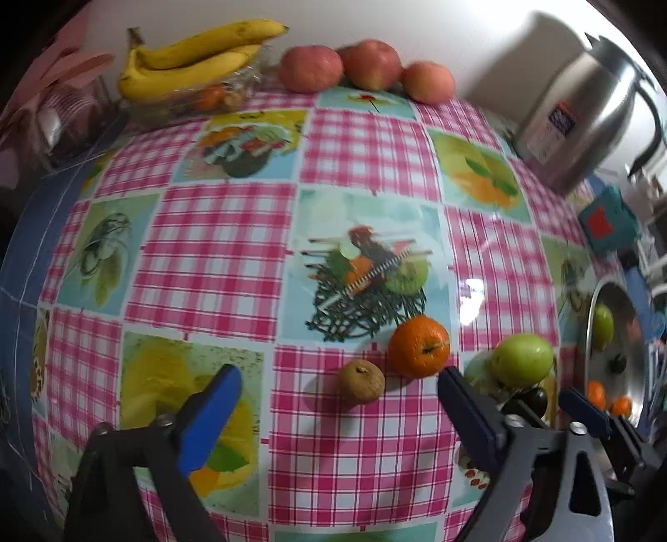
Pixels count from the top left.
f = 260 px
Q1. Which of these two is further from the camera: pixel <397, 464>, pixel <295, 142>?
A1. pixel <295, 142>

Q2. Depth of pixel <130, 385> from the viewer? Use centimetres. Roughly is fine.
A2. 13

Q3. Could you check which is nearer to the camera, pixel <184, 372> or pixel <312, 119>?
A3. pixel <184, 372>

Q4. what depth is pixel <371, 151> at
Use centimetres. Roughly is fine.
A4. 21

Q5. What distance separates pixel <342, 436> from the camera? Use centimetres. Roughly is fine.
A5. 14

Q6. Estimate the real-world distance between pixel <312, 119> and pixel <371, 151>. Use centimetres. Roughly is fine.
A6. 8

